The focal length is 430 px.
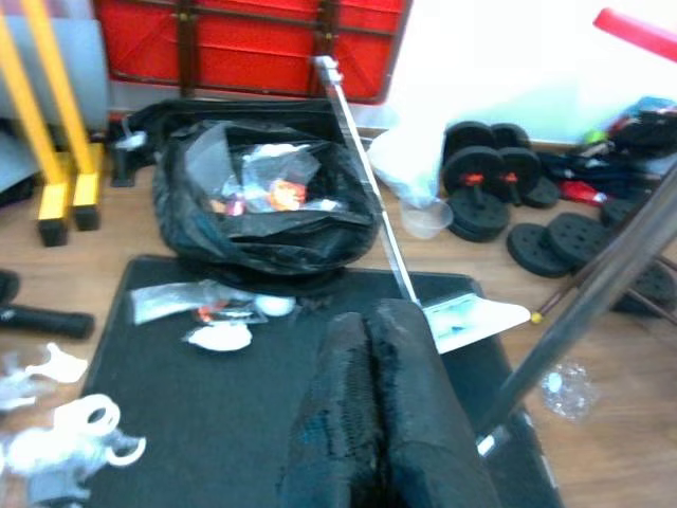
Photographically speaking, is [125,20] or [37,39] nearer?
[37,39]

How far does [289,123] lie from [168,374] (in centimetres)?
63.1

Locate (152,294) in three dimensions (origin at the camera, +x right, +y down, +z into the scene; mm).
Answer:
(-415, 91, 922)

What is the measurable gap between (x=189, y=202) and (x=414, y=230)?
656mm

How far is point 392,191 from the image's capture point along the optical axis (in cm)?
134.3

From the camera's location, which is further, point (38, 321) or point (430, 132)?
point (430, 132)

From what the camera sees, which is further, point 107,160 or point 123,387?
point 107,160

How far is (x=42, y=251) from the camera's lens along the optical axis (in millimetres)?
970

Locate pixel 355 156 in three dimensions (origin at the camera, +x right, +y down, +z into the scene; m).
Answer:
(0.030, -0.229, 1.010)

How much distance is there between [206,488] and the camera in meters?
0.700

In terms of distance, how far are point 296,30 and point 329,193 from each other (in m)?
0.482

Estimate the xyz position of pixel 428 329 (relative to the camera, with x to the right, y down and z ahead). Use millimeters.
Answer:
(17, 15, 85)

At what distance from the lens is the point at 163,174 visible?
85.2cm

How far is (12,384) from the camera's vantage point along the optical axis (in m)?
0.746

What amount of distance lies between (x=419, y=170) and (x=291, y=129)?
1.420ft

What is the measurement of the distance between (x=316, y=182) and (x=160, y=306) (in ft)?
1.487

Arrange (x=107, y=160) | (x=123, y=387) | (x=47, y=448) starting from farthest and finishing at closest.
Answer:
(x=107, y=160)
(x=123, y=387)
(x=47, y=448)

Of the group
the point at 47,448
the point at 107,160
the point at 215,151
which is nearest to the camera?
the point at 47,448

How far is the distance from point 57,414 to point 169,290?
0.304m

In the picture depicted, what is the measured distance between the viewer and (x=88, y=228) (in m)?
1.029

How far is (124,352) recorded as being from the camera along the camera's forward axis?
83.4 centimetres

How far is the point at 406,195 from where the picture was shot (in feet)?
4.258

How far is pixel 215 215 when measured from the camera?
0.836 meters
